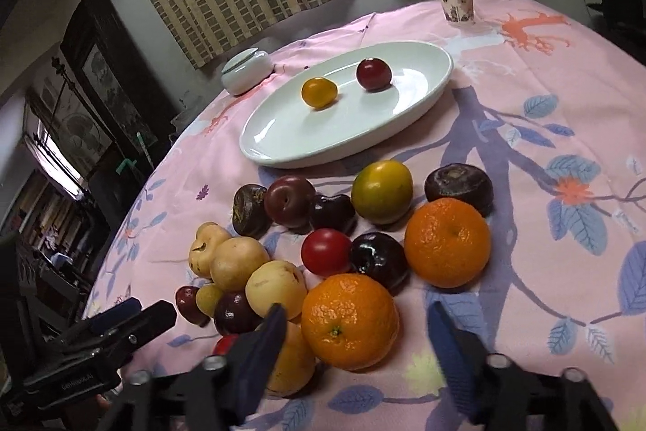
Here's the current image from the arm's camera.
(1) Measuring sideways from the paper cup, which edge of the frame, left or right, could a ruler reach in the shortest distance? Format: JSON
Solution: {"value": "right"}
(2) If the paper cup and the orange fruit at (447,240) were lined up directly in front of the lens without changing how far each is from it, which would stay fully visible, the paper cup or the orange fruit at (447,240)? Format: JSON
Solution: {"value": "the orange fruit"}
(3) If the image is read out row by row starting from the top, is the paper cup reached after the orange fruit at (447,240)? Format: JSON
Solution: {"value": "no"}
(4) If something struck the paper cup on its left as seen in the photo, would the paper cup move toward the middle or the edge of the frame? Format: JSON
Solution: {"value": "the edge"}
